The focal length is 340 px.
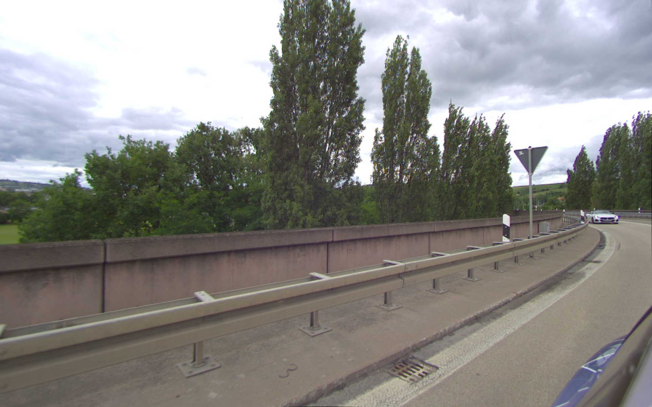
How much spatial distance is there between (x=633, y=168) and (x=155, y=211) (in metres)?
74.0

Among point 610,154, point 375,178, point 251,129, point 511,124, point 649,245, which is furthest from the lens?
point 610,154

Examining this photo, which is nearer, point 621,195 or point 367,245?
point 367,245

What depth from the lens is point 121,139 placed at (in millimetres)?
22614

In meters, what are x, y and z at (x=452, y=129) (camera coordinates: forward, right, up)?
(37.64, 14.65, 7.50)

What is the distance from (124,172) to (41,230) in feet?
18.1

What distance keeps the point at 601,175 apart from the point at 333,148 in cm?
7358

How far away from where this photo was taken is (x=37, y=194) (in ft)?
71.4

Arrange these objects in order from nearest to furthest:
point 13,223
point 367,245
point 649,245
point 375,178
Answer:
1. point 367,245
2. point 649,245
3. point 13,223
4. point 375,178

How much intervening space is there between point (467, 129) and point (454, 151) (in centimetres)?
269

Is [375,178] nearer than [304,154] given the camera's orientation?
No

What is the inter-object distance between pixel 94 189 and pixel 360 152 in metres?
15.7

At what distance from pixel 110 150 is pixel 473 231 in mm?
22062

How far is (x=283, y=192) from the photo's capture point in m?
17.8

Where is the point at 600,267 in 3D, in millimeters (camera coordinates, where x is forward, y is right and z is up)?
(8255, 6840, -1592)

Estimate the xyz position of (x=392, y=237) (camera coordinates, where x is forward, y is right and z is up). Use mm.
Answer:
(6378, 1346, -683)

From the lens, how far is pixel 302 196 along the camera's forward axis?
1721 centimetres

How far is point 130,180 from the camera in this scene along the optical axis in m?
21.9

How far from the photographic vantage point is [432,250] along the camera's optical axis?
734 centimetres

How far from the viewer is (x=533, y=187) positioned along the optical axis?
9.22 m

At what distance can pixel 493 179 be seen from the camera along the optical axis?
45013 millimetres

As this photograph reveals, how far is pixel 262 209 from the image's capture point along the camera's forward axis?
64.0 feet

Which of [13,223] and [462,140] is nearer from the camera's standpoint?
[13,223]
